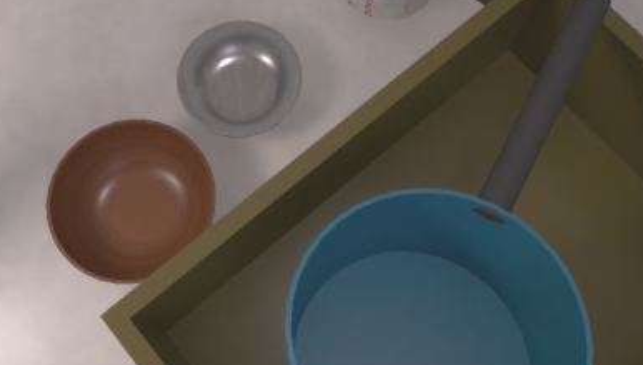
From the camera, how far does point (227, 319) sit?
0.567 metres

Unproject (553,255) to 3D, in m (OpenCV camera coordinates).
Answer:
(0.135, 0.043, 0.429)

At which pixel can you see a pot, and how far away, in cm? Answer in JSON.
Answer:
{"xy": [447, 320], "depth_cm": 50.2}

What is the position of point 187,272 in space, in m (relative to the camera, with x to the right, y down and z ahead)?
(-0.086, 0.058, 0.461)

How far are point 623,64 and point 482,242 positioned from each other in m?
0.171

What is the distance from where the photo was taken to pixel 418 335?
0.496m

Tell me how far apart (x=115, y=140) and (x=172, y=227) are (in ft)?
0.275

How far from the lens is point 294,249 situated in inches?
22.93

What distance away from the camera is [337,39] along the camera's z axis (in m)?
0.637

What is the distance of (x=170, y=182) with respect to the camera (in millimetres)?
595

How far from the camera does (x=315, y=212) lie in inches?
23.27

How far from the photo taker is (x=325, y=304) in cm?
50.2

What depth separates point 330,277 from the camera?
510 mm

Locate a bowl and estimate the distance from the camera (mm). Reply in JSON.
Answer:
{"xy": [239, 79], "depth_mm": 621}
